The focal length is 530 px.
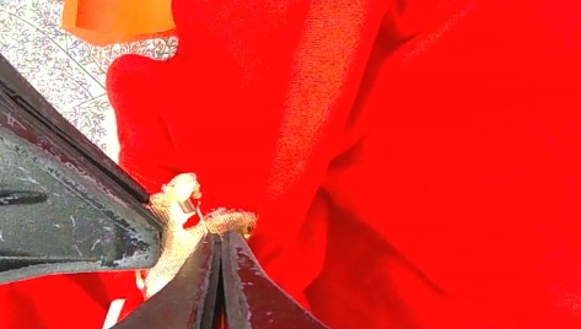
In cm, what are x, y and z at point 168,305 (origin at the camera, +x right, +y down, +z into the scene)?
(-2.1, 2.4, 9.0)

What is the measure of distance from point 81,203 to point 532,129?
0.141 metres

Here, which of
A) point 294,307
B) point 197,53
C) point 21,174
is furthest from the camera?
point 197,53

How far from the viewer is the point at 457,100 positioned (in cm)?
18.8

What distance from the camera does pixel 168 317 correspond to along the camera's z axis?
0.275 feet

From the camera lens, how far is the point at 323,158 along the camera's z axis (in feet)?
0.509

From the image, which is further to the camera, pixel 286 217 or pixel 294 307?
pixel 286 217

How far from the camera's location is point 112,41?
0.242 metres

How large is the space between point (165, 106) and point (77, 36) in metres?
0.071

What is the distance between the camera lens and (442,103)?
18.9cm

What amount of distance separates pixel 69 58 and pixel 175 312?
207mm

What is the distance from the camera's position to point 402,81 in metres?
0.190

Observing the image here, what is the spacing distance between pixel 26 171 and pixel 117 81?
93 millimetres

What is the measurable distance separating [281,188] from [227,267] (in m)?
0.041

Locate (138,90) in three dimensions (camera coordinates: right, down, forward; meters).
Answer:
(-0.061, -0.029, 0.206)

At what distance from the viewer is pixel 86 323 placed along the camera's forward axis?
0.210 m

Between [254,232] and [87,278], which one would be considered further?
[87,278]

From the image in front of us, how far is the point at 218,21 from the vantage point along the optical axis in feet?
0.638

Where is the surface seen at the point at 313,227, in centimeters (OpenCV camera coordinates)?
(0.8, 2.3, 19.4)

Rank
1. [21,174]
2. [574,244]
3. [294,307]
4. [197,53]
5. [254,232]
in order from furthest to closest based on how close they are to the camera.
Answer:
[197,53]
[574,244]
[254,232]
[21,174]
[294,307]

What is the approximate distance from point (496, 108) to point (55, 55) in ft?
0.667

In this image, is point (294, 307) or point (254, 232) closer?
point (294, 307)

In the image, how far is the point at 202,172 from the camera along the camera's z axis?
0.189m
